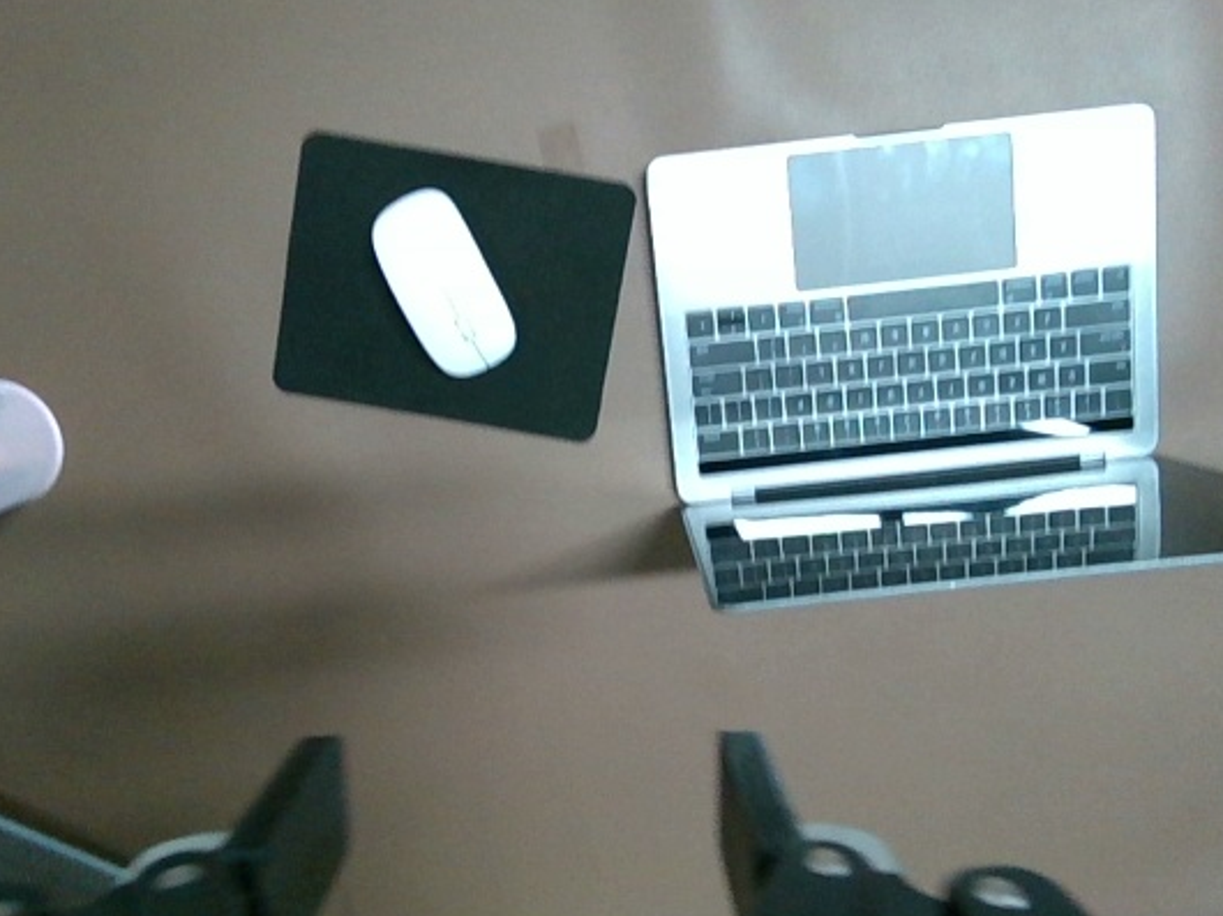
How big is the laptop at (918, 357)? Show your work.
Real size ≈ 30.2 cm
Opposite edges: (667, 385), (1155, 332)
Size in pixels = sqrt((1155 - 667)^2 + (385 - 332)^2) = 491 px
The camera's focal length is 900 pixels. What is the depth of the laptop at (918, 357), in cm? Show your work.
Distance from the camera = focal length * real size / size in pixels = 900 * 30.2 / 491 = 55.4 cm
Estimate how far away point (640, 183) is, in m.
0.541
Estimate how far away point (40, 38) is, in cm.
53.3
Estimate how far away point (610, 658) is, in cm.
58.8
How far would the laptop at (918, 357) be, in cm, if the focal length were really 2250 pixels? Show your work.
Distance from the camera = focal length * real size / size in pixels = 2250 * 30.2 / 491 = 138.4 cm
